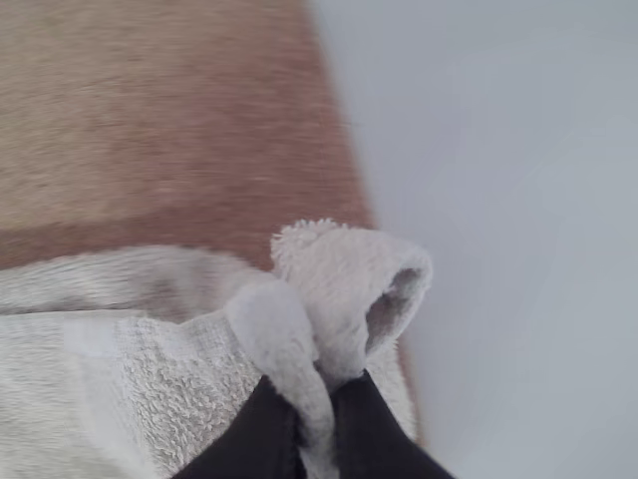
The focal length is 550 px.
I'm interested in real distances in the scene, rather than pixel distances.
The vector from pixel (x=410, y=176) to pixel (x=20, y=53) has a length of 144 millimetres.
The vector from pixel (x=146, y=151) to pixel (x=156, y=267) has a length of 36 millimetres.
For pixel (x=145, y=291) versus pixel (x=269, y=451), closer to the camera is pixel (x=269, y=451).
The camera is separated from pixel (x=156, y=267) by 153 millimetres.
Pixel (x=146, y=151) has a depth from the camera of 158 millimetres.
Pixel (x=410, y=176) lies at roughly 151 millimetres from the camera.
